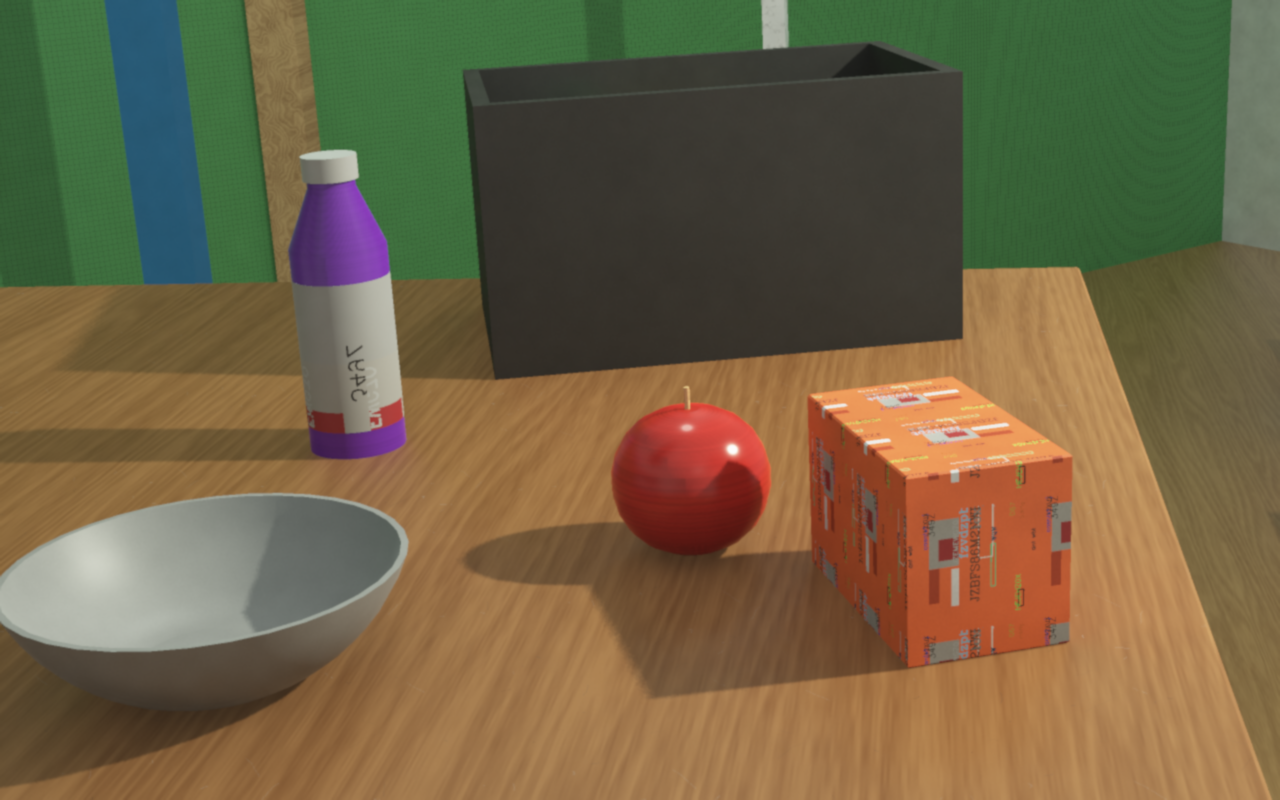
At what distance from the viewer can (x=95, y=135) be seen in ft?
11.153

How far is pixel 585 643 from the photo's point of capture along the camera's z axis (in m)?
0.729

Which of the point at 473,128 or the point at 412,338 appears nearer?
the point at 473,128

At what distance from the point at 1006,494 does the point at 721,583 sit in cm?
15.2

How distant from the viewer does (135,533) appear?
2.532 ft

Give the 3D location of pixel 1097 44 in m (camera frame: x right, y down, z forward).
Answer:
(1.229, -0.955, 4.775)

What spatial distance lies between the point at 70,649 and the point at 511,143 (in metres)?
0.507

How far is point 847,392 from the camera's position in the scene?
77.4 cm

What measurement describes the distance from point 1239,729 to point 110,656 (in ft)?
1.324

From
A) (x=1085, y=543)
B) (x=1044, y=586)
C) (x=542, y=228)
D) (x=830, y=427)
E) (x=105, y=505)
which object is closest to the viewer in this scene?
(x=1044, y=586)

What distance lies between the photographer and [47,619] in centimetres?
72.0

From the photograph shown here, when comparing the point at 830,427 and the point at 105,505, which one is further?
the point at 105,505

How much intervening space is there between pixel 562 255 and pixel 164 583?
39.5 cm

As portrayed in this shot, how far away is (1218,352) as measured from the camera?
4130mm

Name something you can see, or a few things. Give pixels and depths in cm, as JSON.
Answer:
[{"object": "box", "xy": [941, 519], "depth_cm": 67.6}]

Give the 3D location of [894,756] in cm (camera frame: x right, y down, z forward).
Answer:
(9.0, 12.6, 62.6)

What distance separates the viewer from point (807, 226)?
3.621 feet

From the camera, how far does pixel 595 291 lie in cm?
109.9
